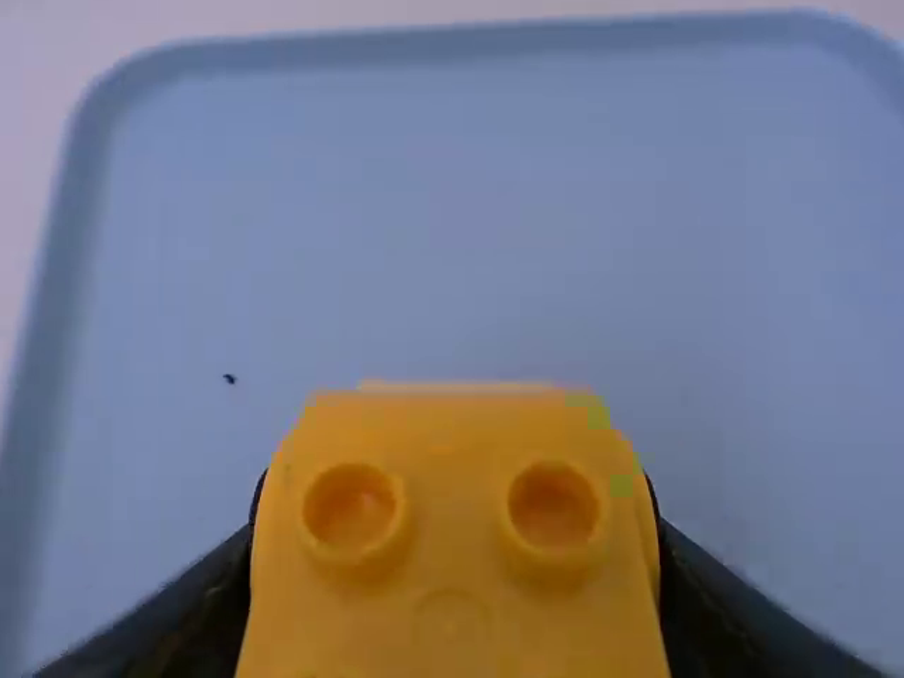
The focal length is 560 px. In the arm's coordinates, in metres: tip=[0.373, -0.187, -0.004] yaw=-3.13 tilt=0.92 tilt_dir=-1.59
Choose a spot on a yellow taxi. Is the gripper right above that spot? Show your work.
Yellow taxi: pixel (454, 615)
Where the gripper would land: (457, 548)
Gap right in the picture ≈ -0.002 m
Gap up in the picture ≈ -0.010 m
Picture right, in the arm's axes = (cos(yaw), sin(yaw)) = (cos(-3.13), sin(-3.13)) = (-1.000, -0.012)
Picture up, in the arm's axes = (-sin(yaw), cos(yaw)) = (0.012, -1.000)
Move = gap right × picture right + gap up × picture up = -0.002 × (-1.000, -0.012) + (-0.010) × (0.012, -1.000) = (0.002, 0.010) m
Target = tip + move = (0.373, -0.187) + (0.002, 0.010) = (0.375, -0.177) m
Distance to move = √(0.002² + 0.010²) = 0.010 m
Lined up (within 0.02 m)? 0.010 < 0.02, so yes
